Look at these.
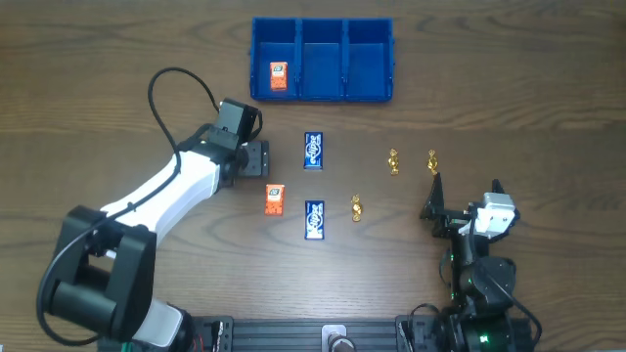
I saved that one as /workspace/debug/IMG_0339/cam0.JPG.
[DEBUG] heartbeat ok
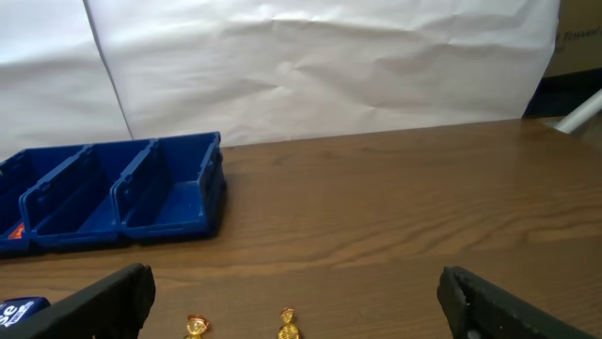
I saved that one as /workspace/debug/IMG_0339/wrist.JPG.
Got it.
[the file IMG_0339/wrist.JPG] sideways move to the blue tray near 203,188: 4.5 inches to the left
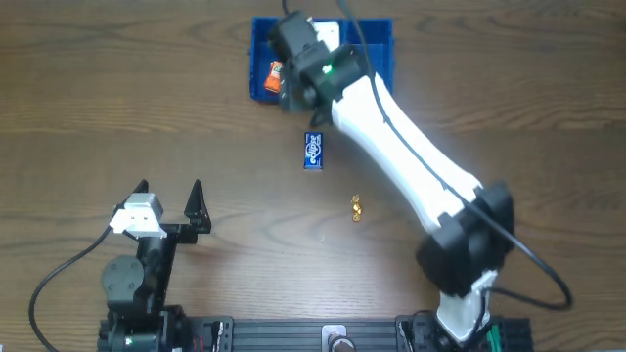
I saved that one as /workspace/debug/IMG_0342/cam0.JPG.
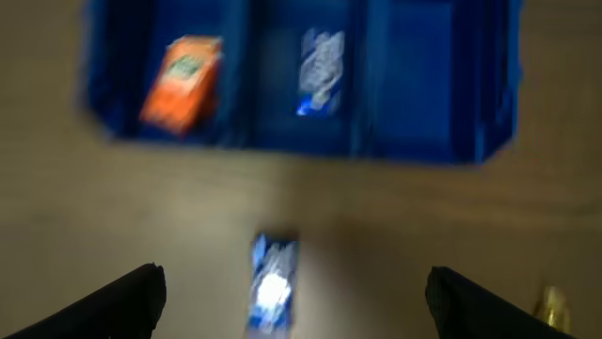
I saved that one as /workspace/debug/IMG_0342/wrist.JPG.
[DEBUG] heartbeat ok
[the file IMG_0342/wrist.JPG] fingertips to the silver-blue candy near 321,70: 8.1 inches
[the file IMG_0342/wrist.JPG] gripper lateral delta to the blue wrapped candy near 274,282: 0.9 inches to the left
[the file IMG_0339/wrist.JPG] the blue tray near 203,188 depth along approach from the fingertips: 9.0 inches
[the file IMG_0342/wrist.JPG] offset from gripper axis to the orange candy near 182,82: 3.8 inches to the left; 0.8 inches up
